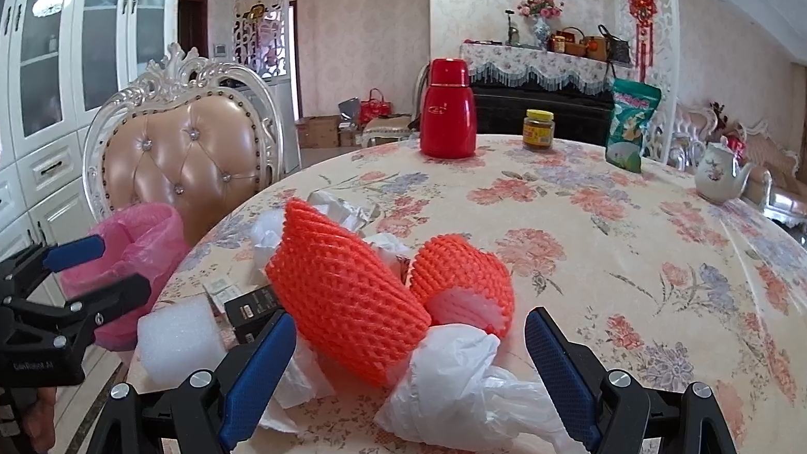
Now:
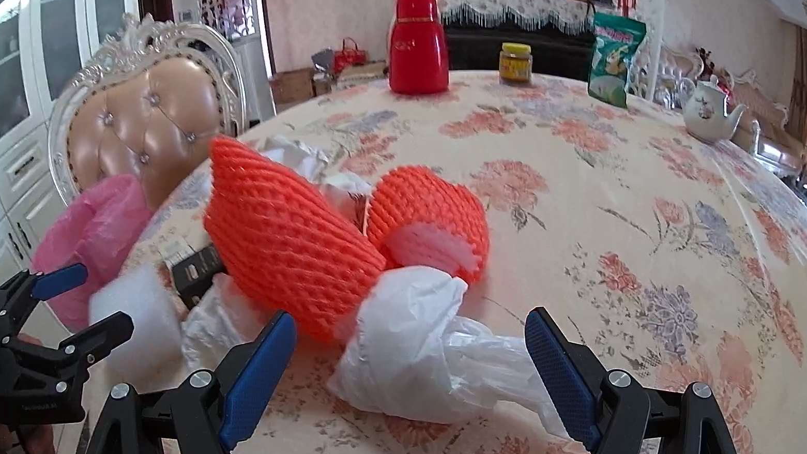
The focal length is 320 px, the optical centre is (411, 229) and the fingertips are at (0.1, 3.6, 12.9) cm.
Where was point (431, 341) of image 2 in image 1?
[473, 383]
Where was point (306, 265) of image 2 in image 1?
[369, 318]
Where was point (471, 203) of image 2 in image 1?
[500, 271]
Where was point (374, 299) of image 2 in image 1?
[424, 349]
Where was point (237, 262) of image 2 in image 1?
[304, 310]
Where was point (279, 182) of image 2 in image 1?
[350, 246]
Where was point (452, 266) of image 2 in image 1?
[483, 324]
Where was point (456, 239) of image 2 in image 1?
[488, 302]
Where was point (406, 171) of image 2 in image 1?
[446, 240]
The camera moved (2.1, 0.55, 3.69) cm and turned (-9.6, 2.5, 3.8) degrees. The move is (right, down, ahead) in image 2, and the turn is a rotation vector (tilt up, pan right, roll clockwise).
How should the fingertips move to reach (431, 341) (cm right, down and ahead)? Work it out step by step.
Same point in image 1: (473, 383)
Lens distortion: too large to triangulate
Depth by eye: about 12.6 cm
Right of the camera: about 0.8 cm
Down from the camera: about 4.6 cm
From the fingertips = (right, down, depth) - fingertips = (0.8, 4.6, 12.6) - (0.1, 3.6, 12.9) = (0.7, 1.0, -0.3) cm
Is that point where the fingertips would close? yes
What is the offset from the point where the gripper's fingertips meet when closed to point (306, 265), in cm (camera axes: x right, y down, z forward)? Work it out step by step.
Same point in image 1: (369, 318)
Lens distortion: small
Without the rotation = (369, 318) rotated by (9.6, -2.5, -3.8) degrees = (360, 266)
Parallax in x = 360 - 306 = 54 px
Pixels from centre = 360 - 411 = -51 px
Depth = (focal length * move right - pixels from centre * move ahead) / parallax = (320 * 2.1 - (-51) * 3.69) / 54 = (672 - (-188.19)) / 54 = 860.19 / 54 = 15.9 cm
Right of the camera: about -5.4 cm
Down from the camera: about 1.8 cm
From the fingertips = (right, down, depth) - fingertips = (-5.4, 1.8, 15.9) - (0.1, 3.6, 12.9) = (-5.5, -1.8, 3.0) cm
Is that point where the fingertips would close? no
